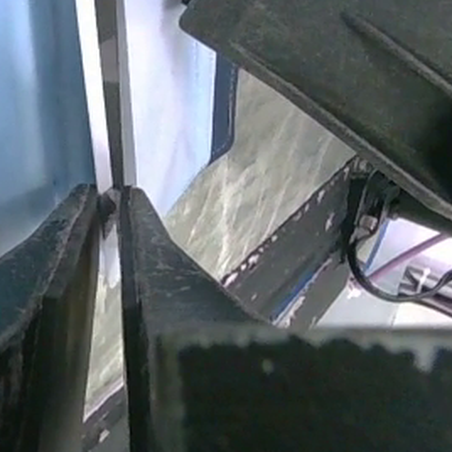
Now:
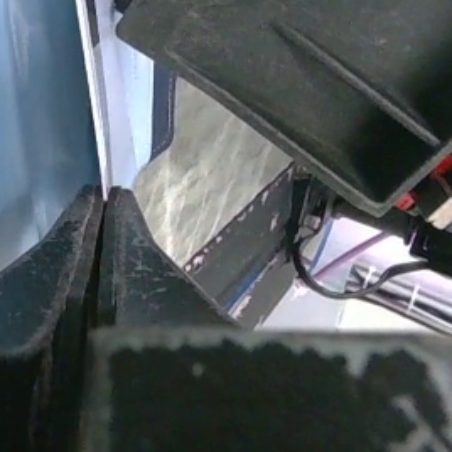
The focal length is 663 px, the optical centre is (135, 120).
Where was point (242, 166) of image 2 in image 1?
[298, 164]
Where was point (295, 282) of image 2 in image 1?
[350, 283]
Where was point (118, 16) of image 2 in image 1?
[182, 7]
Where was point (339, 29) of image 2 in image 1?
[416, 23]
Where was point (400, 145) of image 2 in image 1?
out of view
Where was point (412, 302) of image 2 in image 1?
out of view
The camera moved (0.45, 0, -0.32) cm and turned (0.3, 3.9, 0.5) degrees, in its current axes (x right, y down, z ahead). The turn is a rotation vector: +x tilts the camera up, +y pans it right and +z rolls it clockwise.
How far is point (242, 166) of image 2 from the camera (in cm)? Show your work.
Same point in image 1: (298, 164)
Lens distortion: small
Corrected for the turn = (298, 164) rotated by (-0.3, -3.9, -0.5) degrees = (251, 166)
Disparity in x = 251 - 242 = 9 px, too small to triangulate
Estimated depth ≈ 32.7 cm
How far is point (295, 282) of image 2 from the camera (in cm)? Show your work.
Same point in image 1: (350, 283)
Lens distortion: small
Corrected for the turn = (350, 283) rotated by (-0.3, -3.9, -0.5) degrees = (303, 282)
Disparity in x = 303 - 295 = 8 px, too small to triangulate
Estimated depth ≈ 51.5 cm
